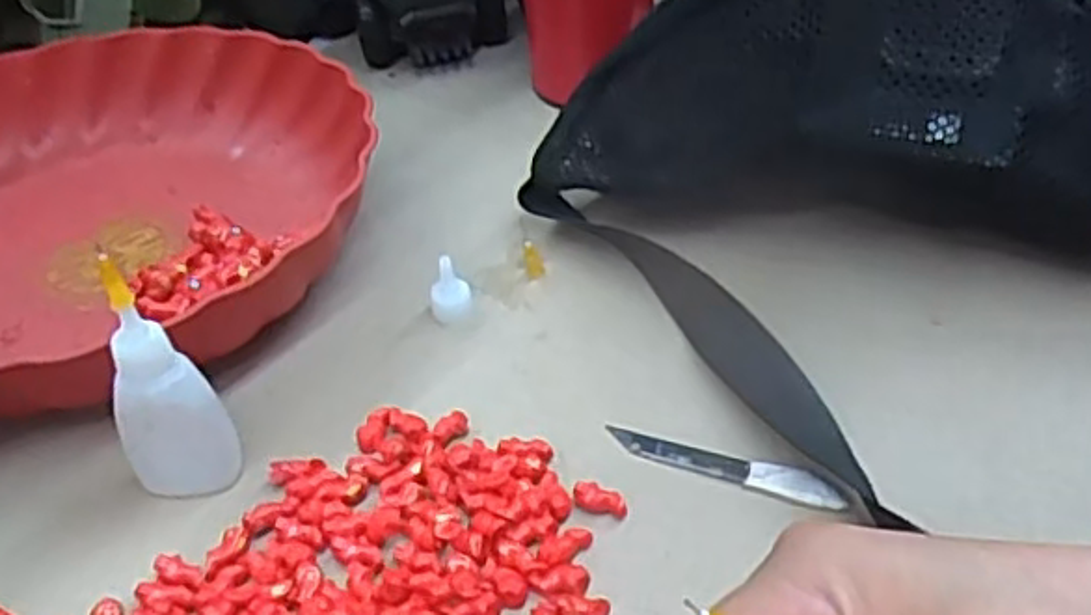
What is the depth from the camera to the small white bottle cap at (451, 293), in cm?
41.5
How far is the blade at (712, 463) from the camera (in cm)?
35.3
